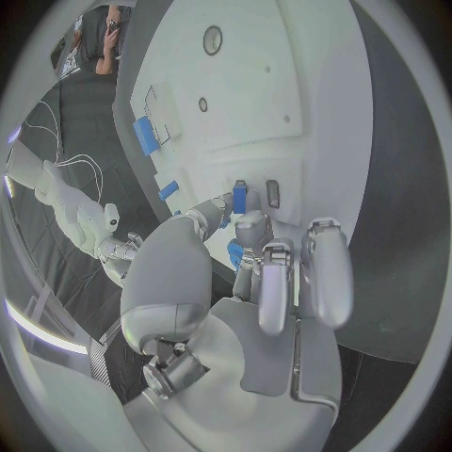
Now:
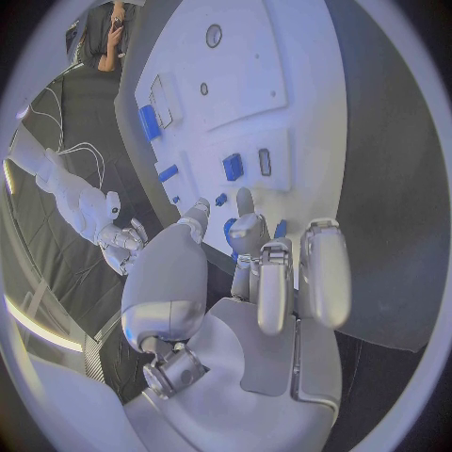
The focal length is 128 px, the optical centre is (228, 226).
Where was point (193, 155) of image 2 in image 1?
[194, 174]
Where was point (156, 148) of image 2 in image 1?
[155, 160]
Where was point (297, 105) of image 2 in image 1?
[314, 135]
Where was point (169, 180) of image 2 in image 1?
[170, 197]
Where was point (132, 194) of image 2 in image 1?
[133, 199]
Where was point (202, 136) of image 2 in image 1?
[203, 155]
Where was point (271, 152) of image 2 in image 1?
[281, 184]
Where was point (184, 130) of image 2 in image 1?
[183, 146]
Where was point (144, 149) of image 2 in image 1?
[143, 158]
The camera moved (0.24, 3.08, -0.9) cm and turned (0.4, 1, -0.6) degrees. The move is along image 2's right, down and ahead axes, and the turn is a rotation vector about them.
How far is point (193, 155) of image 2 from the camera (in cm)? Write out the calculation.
In image 1: (194, 174)
Lens distortion: too large to triangulate
Depth by eye ≈ 20.1 cm
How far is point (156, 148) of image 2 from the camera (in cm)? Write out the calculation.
In image 1: (155, 160)
Lens distortion: too large to triangulate
Depth by eye ≈ 27.3 cm
